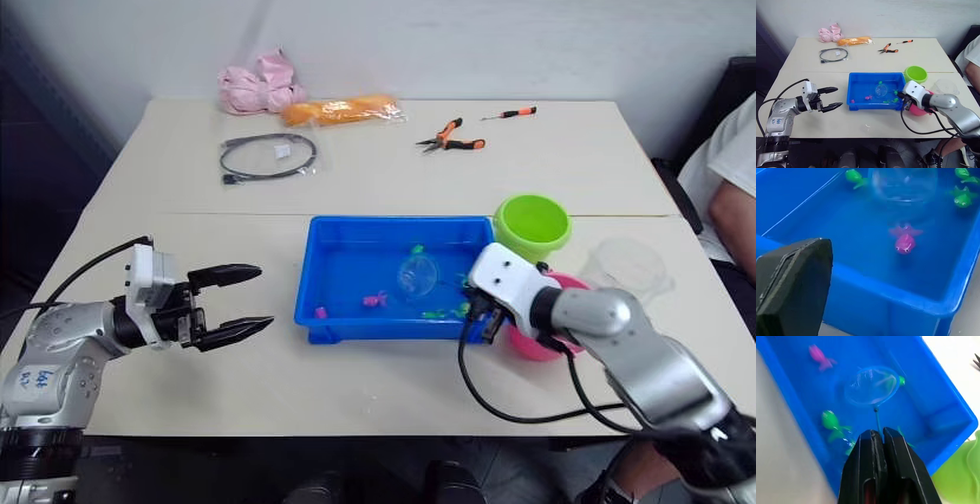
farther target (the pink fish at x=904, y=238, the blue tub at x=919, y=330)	the pink fish
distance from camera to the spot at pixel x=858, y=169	35.8 centimetres
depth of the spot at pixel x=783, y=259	7.4 centimetres
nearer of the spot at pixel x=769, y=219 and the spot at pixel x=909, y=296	the spot at pixel x=909, y=296
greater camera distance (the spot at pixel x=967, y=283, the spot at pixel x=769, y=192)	the spot at pixel x=769, y=192
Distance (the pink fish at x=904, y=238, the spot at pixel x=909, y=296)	11.9 centimetres
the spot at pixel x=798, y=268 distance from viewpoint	7.1 centimetres
